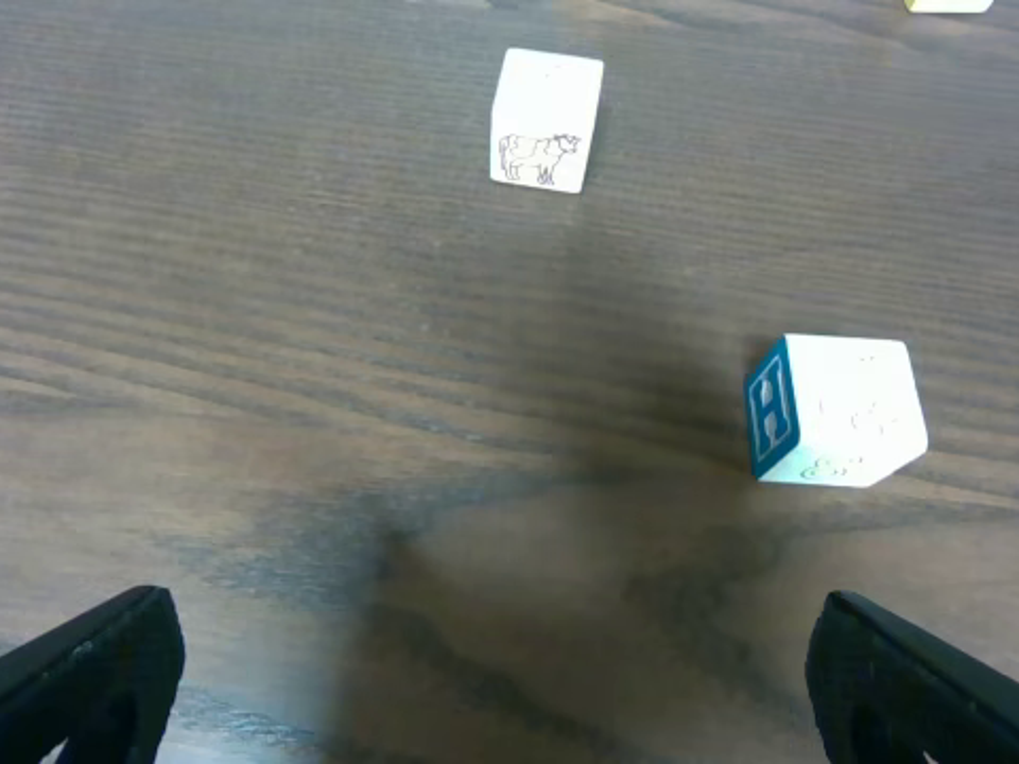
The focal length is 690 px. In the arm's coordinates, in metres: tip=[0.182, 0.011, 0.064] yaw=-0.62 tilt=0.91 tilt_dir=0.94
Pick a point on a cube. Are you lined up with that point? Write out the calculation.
Cube: at (831, 391)
Where the gripper would land if it went straight down: (475, 668)
Gap right in the picture ≈ 0.085 m
Gap up in the picture ≈ 0.060 m
Picture right, in the arm's axes = (cos(yaw), sin(yaw)) = (cos(-0.62), sin(-0.62)) = (0.814, -0.581)
Picture up, in the arm's axes = (-sin(yaw), cos(yaw)) = (0.581, 0.814)
Move = gap right × picture right + gap up × picture up = 0.085 × (0.814, -0.581) + 0.060 × (0.581, 0.814) = (0.104, -0.001) m
Goal = tip + move = (0.182, 0.011) + (0.104, -0.001) = (0.286, 0.010) m
Distance to move = √(0.104² + (-0.001)²) = 0.104 m
Lined up (within 0.02 m)? 0.104 ≥ 0.02, so no
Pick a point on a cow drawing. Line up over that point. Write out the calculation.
Cow drawing: at (523, 151)
Where the gripper would land if it went straight down: (475, 668)
Gap right in the picture ≈ 0.012 m
Gap up in the picture ≈ 0.148 m
Picture right, in the arm's axes = (cos(yaw), sin(yaw)) = (cos(-0.62), sin(-0.62)) = (0.814, -0.581)
Picture up, in the arm's axes = (-sin(yaw), cos(yaw)) = (0.581, 0.814)
Move = gap right × picture right + gap up × picture up = 0.012 × (0.814, -0.581) + 0.148 × (0.581, 0.814) = (0.096, 0.113) m
Goal = tip + move = (0.182, 0.011) + (0.096, 0.113) = (0.278, 0.124) m
Distance to move = √(0.096² + 0.113²) = 0.148 m
Lined up already (within 0.02 m)? 0.148 ≥ 0.02, so no
